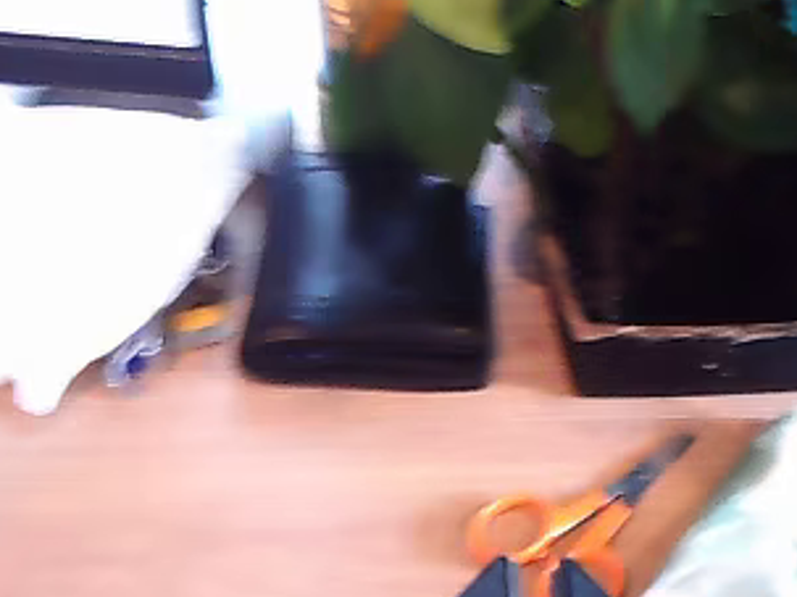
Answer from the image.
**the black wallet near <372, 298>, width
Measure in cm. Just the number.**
8.6

